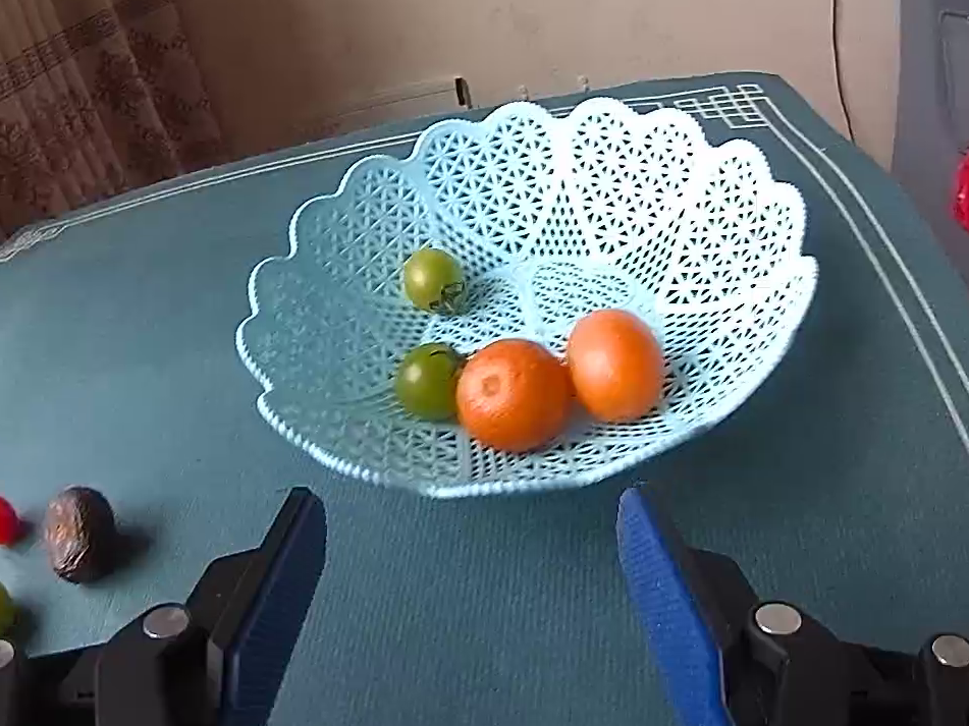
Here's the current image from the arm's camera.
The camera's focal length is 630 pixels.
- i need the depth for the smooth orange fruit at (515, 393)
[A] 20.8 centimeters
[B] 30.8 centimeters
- A
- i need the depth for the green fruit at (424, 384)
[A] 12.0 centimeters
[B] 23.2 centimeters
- B
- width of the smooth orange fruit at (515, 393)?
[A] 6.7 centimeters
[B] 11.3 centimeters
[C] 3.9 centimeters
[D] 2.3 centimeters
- C
